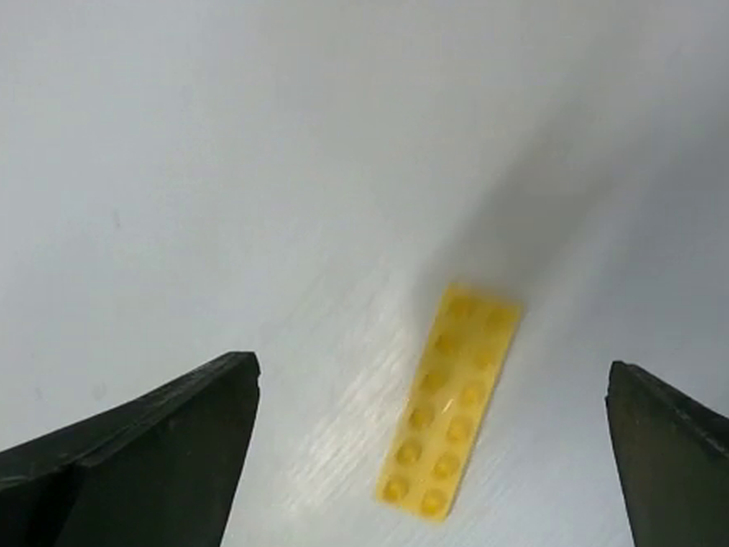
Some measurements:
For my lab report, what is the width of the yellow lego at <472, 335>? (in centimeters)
Approximately 2.9 cm.
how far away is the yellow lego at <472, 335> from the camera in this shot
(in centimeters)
Approximately 25.1 cm.
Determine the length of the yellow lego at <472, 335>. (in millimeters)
Approximately 93 mm.
